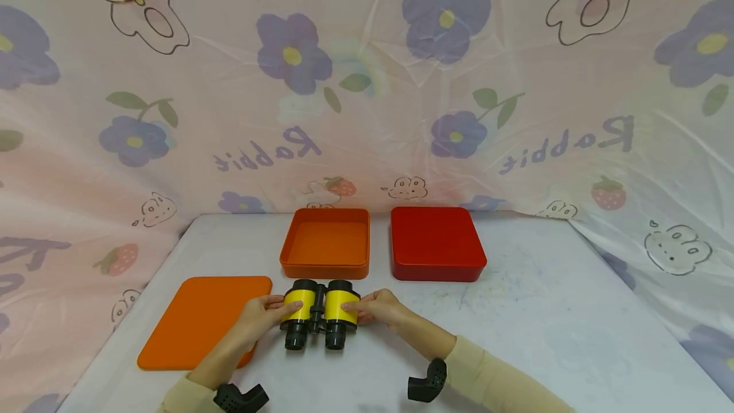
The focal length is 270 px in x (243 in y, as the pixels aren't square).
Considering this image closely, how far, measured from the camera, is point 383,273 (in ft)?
1.912

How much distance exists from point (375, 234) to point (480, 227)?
0.922 feet

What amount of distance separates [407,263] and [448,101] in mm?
341

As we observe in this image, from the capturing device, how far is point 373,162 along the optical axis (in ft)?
1.792

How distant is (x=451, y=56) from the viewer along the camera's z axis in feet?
1.273

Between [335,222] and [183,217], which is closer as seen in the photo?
[335,222]

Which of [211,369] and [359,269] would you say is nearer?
[211,369]

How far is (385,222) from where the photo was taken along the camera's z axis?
2.214 feet

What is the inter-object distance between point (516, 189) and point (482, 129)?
229 millimetres

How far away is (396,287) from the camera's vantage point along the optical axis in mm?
548

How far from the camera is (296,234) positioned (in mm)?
586

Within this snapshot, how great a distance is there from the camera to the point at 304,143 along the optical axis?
1.730ft

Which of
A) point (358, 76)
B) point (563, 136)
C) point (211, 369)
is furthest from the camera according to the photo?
point (563, 136)

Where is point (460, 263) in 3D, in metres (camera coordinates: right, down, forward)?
(0.194, 0.129, 0.544)

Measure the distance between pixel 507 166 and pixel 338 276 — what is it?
43.5 centimetres

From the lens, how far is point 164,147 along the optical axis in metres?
0.552

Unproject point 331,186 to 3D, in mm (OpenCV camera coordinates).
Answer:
(-79, -49, 624)

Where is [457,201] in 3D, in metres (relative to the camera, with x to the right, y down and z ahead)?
(0.224, -0.012, 0.650)

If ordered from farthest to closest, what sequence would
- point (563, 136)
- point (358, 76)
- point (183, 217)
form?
point (183, 217), point (563, 136), point (358, 76)

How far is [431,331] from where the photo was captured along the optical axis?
0.384 meters

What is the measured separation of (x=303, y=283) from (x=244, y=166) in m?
0.310

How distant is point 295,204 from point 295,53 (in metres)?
0.391

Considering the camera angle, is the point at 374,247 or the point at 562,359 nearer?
the point at 562,359
